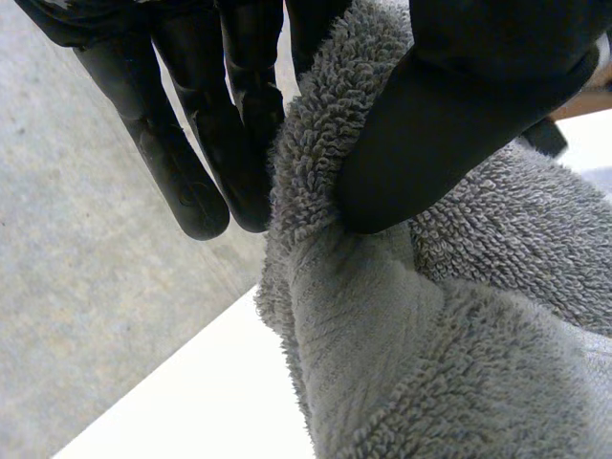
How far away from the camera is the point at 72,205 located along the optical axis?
0.674 metres

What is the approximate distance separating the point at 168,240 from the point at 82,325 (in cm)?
21.8

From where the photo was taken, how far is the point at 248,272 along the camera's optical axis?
84.8 centimetres

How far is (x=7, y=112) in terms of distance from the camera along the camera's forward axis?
2.050 ft

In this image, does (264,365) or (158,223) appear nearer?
(264,365)

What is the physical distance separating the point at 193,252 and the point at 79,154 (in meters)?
0.278

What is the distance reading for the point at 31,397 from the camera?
2.127ft

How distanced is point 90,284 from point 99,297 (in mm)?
31

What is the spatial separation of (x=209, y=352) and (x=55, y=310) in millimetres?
283

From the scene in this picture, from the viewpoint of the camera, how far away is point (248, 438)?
44.1cm

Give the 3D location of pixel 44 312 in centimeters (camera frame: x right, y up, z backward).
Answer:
(-46.3, -14.0, -65.6)

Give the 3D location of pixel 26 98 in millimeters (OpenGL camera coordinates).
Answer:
(-481, 229, -637)

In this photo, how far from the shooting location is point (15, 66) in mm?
629

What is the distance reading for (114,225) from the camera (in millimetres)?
709

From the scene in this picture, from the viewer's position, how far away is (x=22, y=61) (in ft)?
2.078

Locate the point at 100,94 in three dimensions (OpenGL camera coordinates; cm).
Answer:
(-38.4, 25.8, -69.4)

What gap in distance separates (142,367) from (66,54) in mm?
600

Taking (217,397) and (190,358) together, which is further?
(190,358)

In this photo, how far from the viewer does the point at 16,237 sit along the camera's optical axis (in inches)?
24.96

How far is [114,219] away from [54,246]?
107 millimetres
